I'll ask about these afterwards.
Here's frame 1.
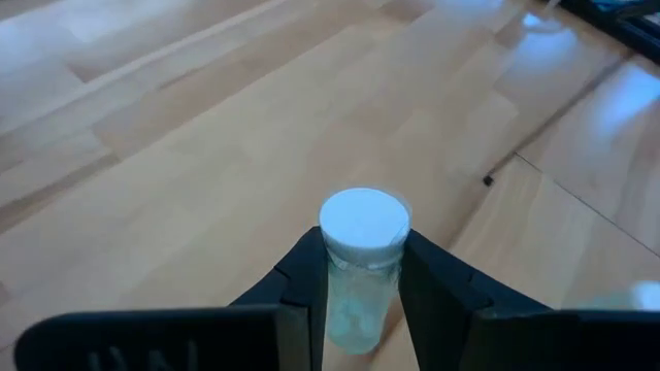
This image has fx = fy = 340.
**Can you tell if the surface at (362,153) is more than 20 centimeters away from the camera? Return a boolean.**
true

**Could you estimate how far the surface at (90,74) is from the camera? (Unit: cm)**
31.0 centimeters

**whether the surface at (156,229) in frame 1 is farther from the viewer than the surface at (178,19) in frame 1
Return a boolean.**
false

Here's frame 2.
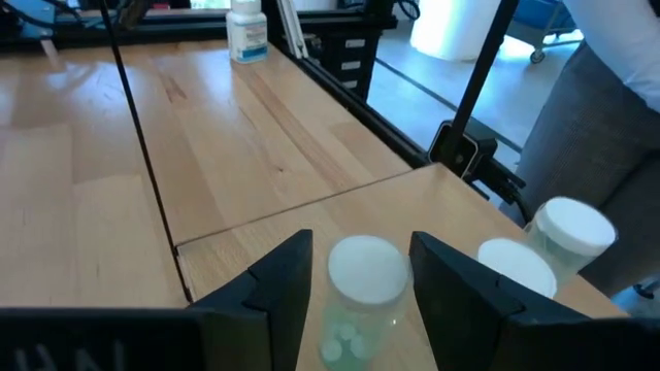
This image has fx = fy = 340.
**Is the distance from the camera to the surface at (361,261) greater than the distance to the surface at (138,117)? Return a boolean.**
false

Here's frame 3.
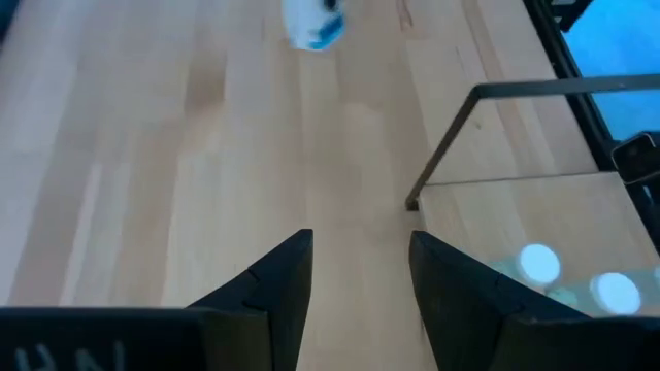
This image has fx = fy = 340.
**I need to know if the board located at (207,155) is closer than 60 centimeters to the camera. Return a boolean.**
true

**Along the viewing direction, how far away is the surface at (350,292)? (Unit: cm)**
31.7 centimeters

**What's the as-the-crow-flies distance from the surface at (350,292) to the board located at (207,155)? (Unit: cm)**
21.5 centimeters

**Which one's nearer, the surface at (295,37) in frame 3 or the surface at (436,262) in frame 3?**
the surface at (436,262) in frame 3

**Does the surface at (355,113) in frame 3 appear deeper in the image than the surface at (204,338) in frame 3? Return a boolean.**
true

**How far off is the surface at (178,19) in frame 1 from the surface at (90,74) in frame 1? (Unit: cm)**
11.6 centimeters

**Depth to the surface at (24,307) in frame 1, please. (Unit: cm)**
21.4 centimeters

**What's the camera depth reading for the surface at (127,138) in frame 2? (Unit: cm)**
31.6 centimeters

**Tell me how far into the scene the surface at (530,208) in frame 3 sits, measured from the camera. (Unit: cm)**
30.6 centimeters

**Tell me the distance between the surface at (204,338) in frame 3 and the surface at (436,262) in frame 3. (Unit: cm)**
6.1 centimeters

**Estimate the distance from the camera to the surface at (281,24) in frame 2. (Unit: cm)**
54.4 centimeters

